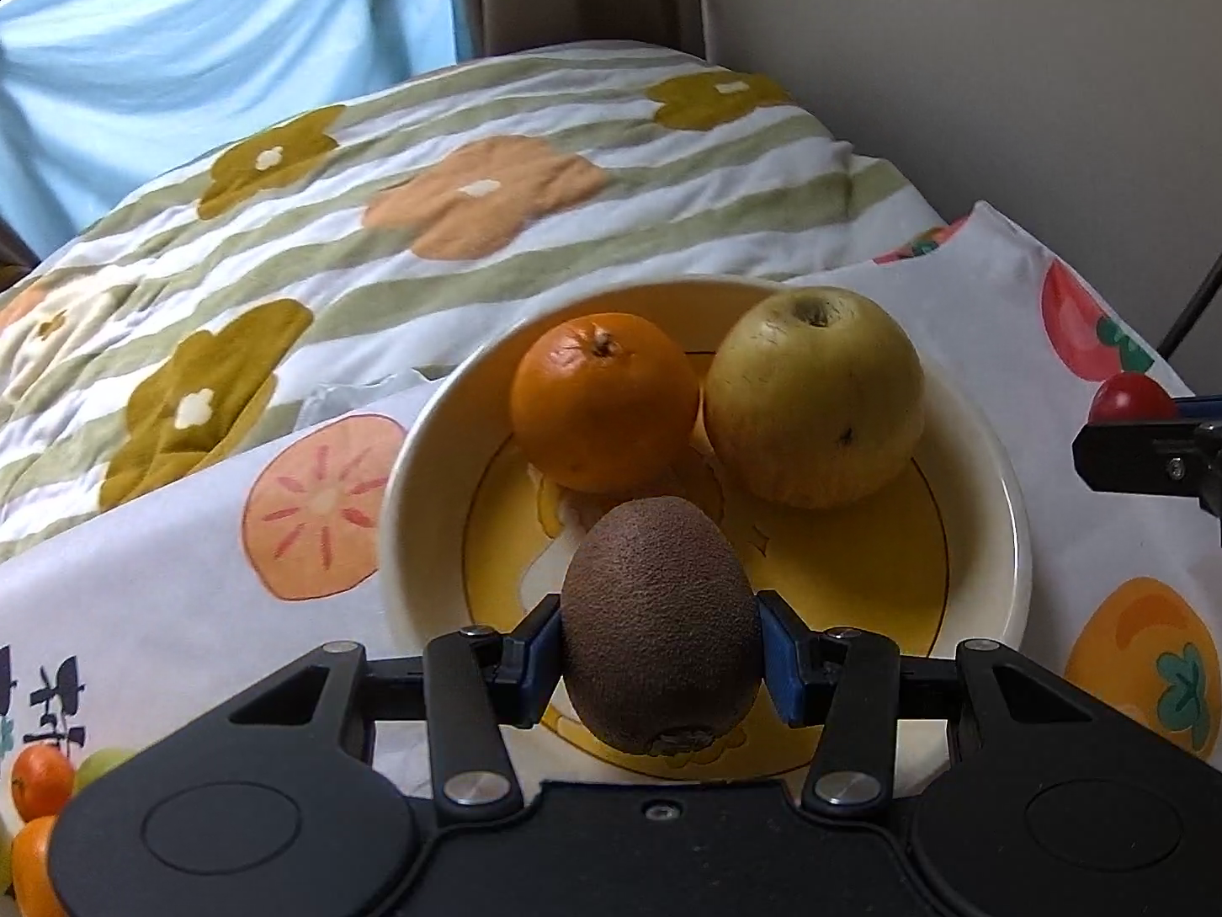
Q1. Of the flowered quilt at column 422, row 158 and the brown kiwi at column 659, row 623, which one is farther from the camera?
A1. It's the flowered quilt.

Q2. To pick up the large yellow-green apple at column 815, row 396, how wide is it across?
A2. Approximately 6.9 centimeters.

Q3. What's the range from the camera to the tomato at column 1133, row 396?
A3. 13.2 centimeters or so.

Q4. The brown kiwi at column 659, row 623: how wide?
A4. About 4.2 centimeters, judging by the image.

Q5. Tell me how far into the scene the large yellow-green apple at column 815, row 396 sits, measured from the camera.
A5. 17.1 centimeters from the camera.

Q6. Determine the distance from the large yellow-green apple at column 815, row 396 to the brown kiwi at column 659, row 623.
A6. Looks like 8.2 centimeters.

